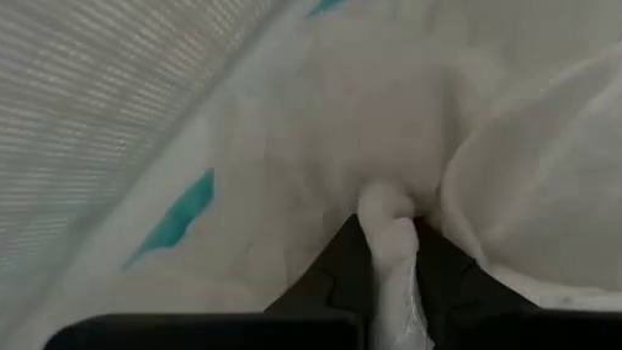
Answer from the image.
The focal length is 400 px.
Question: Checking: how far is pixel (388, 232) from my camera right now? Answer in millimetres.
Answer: 89

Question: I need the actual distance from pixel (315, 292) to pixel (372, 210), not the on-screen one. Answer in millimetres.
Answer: 39

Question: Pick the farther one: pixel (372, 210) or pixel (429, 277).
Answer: pixel (372, 210)

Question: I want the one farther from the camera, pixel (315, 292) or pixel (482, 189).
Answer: pixel (482, 189)

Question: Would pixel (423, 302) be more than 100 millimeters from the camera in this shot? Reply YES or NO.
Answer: NO.

